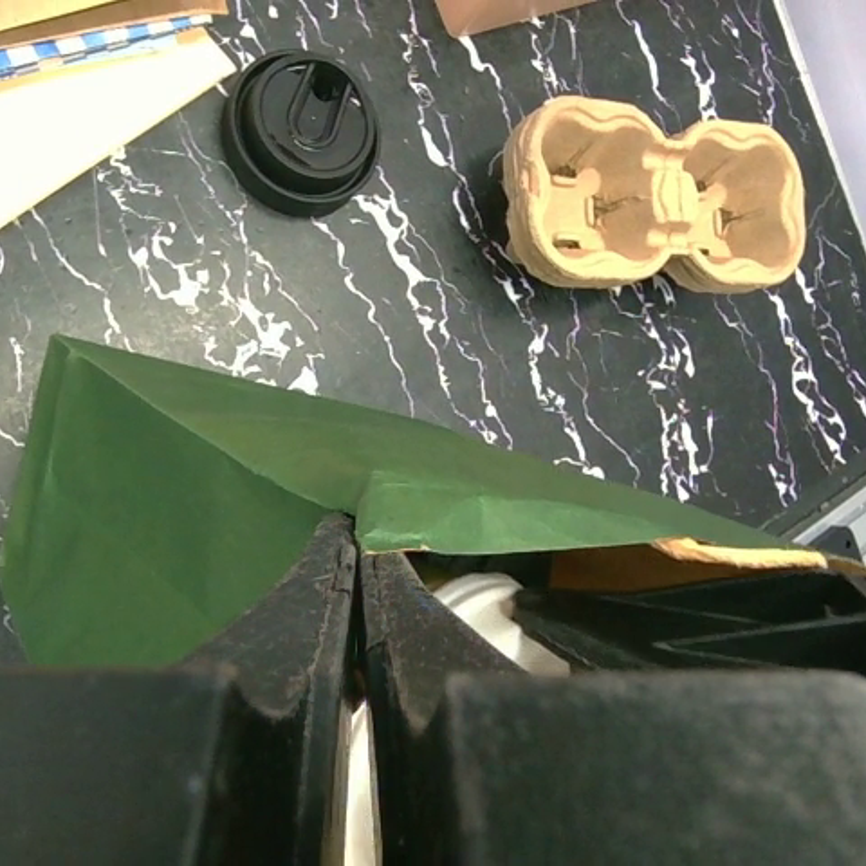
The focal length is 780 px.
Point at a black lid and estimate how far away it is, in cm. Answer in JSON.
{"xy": [300, 121], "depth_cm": 42.3}
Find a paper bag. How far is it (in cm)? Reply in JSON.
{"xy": [188, 464], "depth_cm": 19.0}
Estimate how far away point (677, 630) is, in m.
0.18
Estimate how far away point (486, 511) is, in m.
0.14
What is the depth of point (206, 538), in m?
0.18
